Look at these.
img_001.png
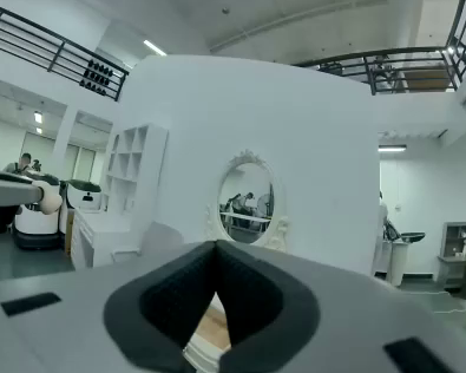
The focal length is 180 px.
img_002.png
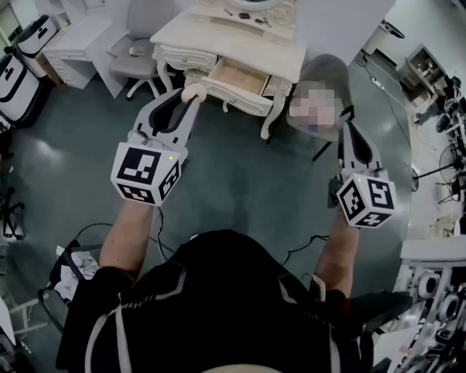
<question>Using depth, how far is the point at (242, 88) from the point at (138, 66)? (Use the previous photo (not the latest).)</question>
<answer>The distance is about 2.96 metres.</answer>
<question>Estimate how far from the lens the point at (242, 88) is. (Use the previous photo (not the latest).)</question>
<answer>Depth: 1.40 metres.</answer>
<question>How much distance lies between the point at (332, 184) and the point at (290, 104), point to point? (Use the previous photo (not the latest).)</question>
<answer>Straight line: 0.62 metres.</answer>
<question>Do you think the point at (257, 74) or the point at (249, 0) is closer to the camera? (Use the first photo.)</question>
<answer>Looks like the point at (257, 74).</answer>
